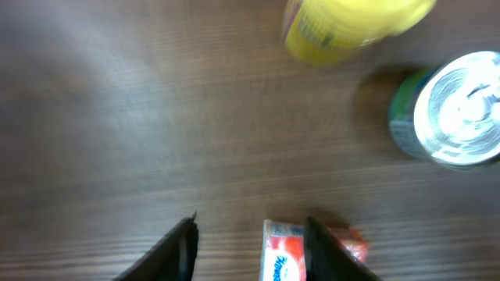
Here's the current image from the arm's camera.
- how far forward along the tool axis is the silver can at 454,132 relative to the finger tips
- Approx. 7.7 cm.
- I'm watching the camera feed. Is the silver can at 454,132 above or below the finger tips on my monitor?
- Above.
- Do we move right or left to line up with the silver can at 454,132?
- Right!
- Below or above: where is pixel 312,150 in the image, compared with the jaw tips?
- Above.
